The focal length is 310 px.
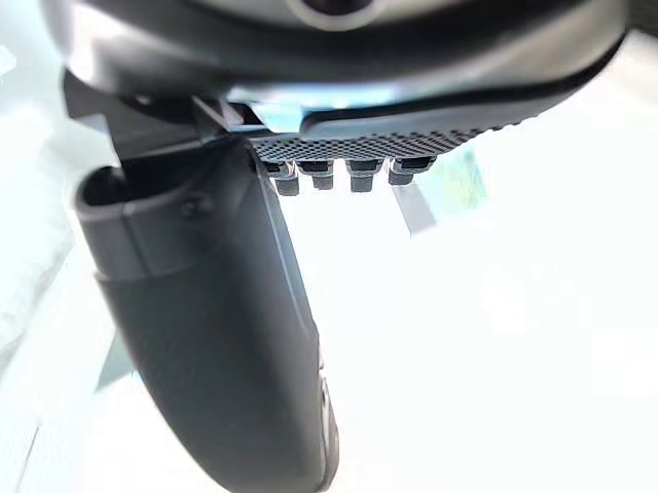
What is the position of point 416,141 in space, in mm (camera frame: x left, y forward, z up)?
(-19, 73, 26)

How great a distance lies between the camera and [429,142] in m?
0.073

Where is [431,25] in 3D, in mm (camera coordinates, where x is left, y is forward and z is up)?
(-13, 41, 30)

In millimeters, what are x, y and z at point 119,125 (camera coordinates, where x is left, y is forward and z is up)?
(32, 47, 19)

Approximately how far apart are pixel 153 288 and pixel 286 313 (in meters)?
0.023

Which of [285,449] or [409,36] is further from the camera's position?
[285,449]

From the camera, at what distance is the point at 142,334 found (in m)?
0.050

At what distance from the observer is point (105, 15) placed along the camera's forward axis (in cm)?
3.9

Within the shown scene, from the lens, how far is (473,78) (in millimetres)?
48

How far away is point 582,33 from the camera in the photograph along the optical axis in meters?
0.042

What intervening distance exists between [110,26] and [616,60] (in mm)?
406

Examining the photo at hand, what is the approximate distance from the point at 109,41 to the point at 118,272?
31 mm

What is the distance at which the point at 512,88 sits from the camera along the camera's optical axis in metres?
0.049

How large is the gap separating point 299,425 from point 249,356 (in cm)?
2.2

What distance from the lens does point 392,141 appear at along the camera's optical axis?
0.238 feet

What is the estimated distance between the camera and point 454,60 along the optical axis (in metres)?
0.045

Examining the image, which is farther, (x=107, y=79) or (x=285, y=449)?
(x=285, y=449)

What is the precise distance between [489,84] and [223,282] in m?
0.052

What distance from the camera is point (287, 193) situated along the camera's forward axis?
0.536 ft

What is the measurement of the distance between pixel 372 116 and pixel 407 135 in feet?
0.045
